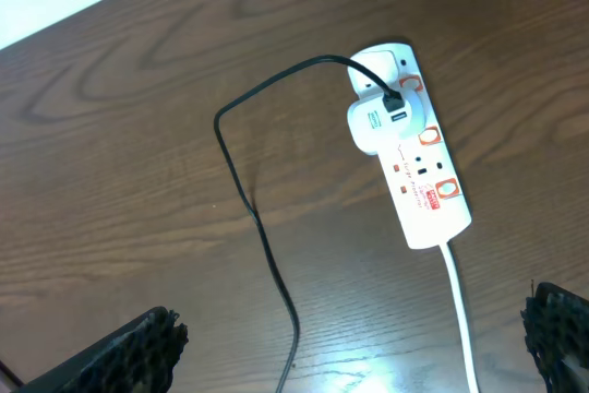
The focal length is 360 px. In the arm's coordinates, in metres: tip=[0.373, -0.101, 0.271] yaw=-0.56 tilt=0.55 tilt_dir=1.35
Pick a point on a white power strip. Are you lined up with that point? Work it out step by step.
White power strip: pixel (399, 135)
Where the gripper would land: (393, 250)
Offset right in the image ≈ 0.009 m
Offset up in the image ≈ 0.105 m
Image right, in the arm's axes = (cos(yaw), sin(yaw)) = (cos(-0.56), sin(-0.56)) = (0.847, -0.531)
Image up, in the arm's axes = (-sin(yaw), cos(yaw)) = (0.531, 0.847)
Move = offset right × image right + offset up × image up = 0.009 × (0.847, -0.531) + 0.105 × (0.531, 0.847) = (0.063, 0.084) m
New position = tip + move = (0.373, -0.101) + (0.063, 0.084) = (0.436, -0.017) m
Length of the move = √(0.063² + 0.084²) = 0.105 m
Lined up (within 0.02 m)? 0.105 ≥ 0.02, so no
